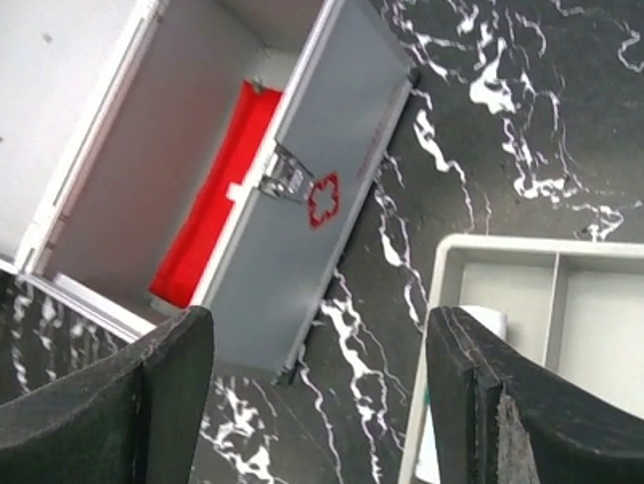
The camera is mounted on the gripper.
1. Depth estimate for the surface at 598,169, please. I need it in inches. Tell me briefly.
14.9 inches or so.
2. Give an estimate of the distance between the surface at 87,452 and the surface at 185,15. I need it in inches. Tell me briefly.
Estimated: 17.5 inches.
3. Give me the depth of the surface at 270,55. I need it in inches. Answer in a sentence.
It's about 21.1 inches away.
4. Need to know if the surface at 228,476 is further from the camera than the surface at 87,452. Write 1 for yes and 0 for no.
1
5. Estimate how far the surface at 228,476 lies from the surface at 509,248 in the physical scene. I need it in inches. Answer in a sentence.
It's about 10.0 inches.
6. What's the camera's distance to the surface at 185,15? I need it in inches. Tell me briefly.
18.5 inches or so.
